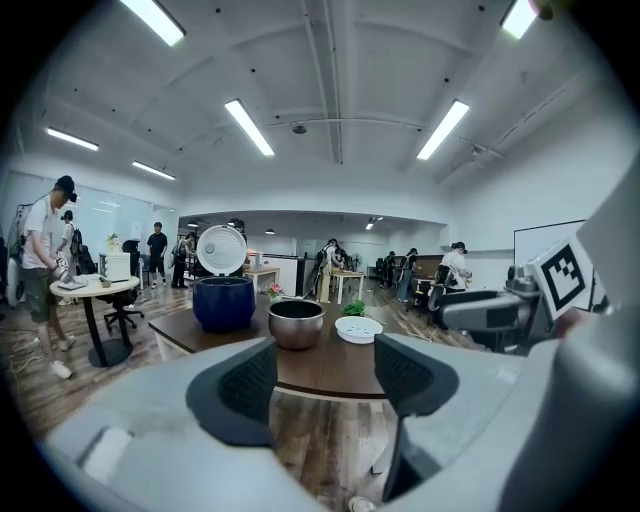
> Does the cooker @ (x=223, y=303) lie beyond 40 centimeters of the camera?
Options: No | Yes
Yes
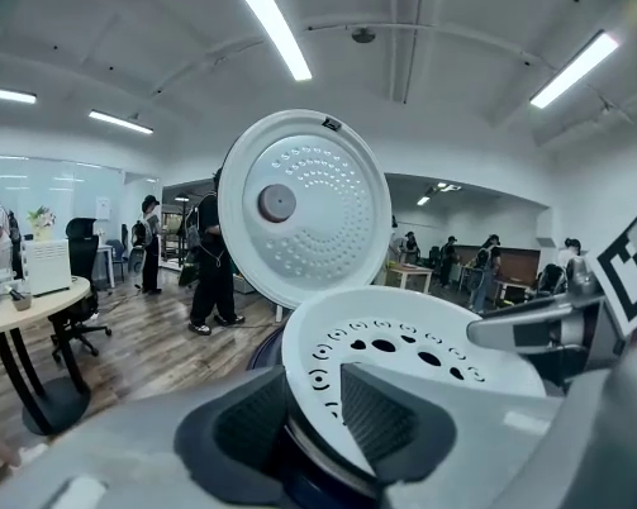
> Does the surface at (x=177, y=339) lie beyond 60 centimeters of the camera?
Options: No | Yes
Yes
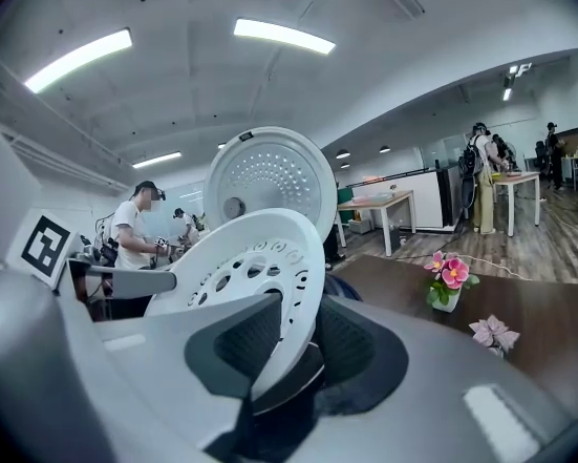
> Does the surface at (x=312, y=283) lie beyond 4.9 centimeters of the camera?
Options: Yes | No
Yes
